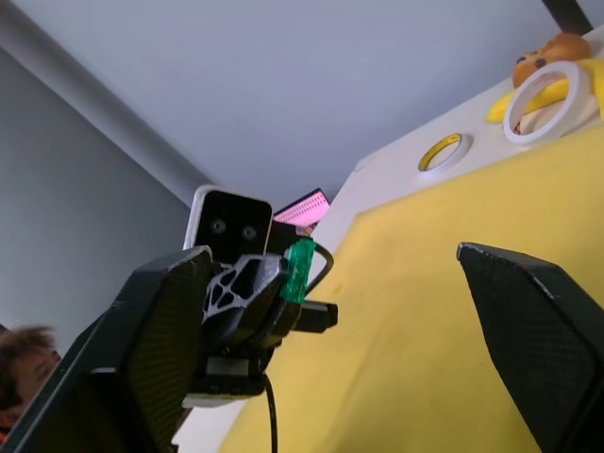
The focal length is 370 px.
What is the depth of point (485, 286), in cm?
8.9
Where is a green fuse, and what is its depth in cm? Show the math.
Location: (300, 254)
Edges: (290, 301), (304, 239)
Apparent size = sqrt((304 - 290)**2 + (301 - 239)**2) = 64 px
True size ~ 2.1 cm
Distance = focal length * true size / apparent size = 370 * 2.1 / 64 = 12.1 cm
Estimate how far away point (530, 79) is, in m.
0.457
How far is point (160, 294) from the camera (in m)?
0.068
